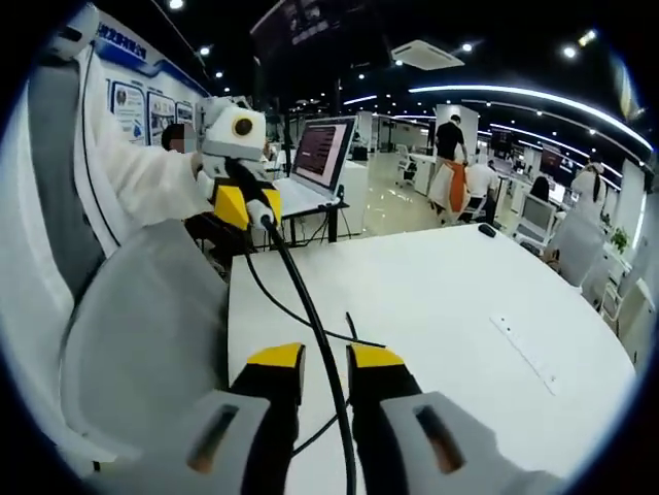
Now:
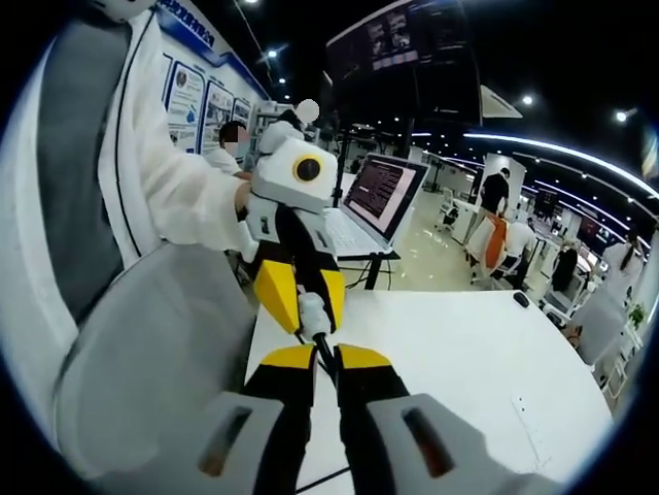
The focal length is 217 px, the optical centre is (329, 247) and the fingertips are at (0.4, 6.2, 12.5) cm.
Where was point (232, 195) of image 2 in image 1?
[188, 161]
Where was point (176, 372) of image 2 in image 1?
[165, 345]
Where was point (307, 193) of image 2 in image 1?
[246, 145]
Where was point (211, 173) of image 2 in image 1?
[169, 154]
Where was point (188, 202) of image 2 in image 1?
[153, 184]
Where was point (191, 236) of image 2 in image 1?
[159, 212]
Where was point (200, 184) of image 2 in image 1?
[161, 165]
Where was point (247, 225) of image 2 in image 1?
[204, 172]
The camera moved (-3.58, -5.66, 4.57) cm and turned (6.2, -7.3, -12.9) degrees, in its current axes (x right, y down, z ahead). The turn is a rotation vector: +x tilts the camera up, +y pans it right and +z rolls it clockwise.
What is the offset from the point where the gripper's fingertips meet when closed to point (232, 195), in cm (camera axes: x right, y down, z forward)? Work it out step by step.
Match in image 1: (188, 161)
Lens distortion: too large to triangulate
Estimated depth ≈ 24.0 cm
Right of the camera ≈ -11.9 cm
Down from the camera ≈ -6.4 cm
From the fingertips = (right, down, depth) − fingertips = (-11.9, -6.4, 24.0) − (0.4, 6.2, 12.5) = (-12.3, -12.6, 11.5) cm
Between the fingers? no
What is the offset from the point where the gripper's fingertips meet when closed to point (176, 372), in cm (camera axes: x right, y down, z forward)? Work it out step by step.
Match in image 1: (165, 345)
Lens distortion: too large to triangulate
Estimated depth ≈ 20.9 cm
Right of the camera ≈ -21.5 cm
Down from the camera ≈ 17.5 cm
From the fingertips = (right, down, depth) − fingertips = (-21.5, 17.5, 20.9) − (0.4, 6.2, 12.5) = (-21.9, 11.3, 8.4) cm
Between the fingers? no
